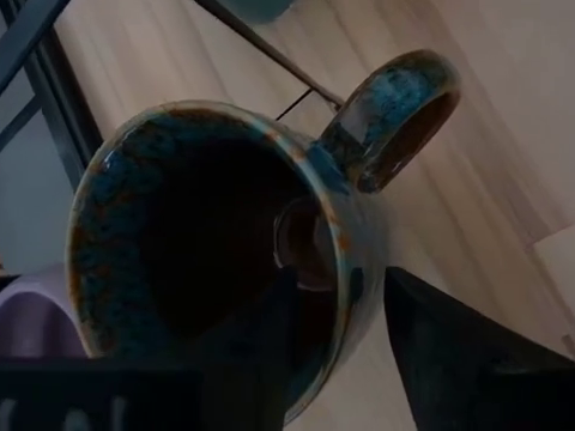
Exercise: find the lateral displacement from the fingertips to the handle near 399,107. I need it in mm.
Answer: 11 mm right.
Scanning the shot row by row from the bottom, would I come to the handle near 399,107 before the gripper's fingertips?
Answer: No.
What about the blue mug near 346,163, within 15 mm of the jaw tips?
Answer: No.
